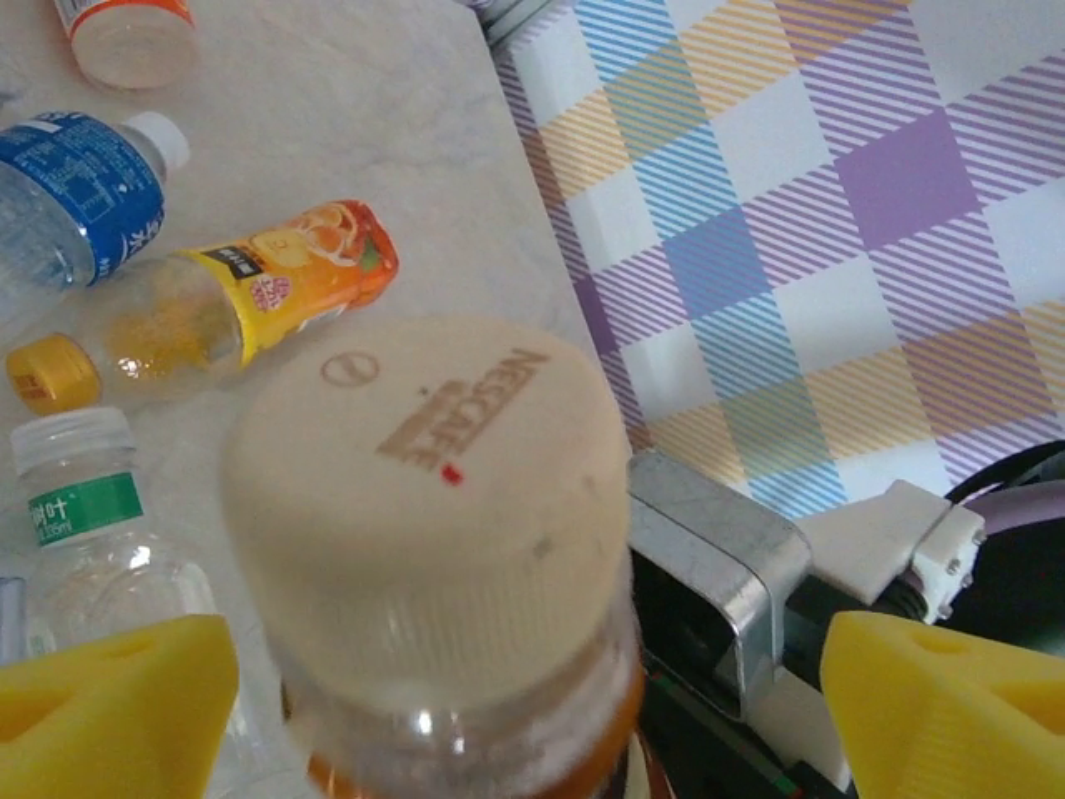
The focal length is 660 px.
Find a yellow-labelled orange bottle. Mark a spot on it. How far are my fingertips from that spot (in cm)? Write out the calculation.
Where the fingertips would meet: at (528, 649), depth ≈ 9.3 cm
Yellow-labelled orange bottle: at (175, 325), depth ≈ 29.7 cm
Ahead = object depth - fingertip depth = 29.7 - 9.3 = 20.4 cm
Right of the fingertips ≈ -16.0 cm
Down from the fingertips ≈ -7.0 cm
Distance = √(ahead² + right² + down²) = √(20.4² + (-16.0)² + (-7.0)²) = 26.9 cm
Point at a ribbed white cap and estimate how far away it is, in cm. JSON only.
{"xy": [160, 132], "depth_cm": 31.3}
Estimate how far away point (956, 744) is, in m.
0.07
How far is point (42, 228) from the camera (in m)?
0.26
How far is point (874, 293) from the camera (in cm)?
58.0
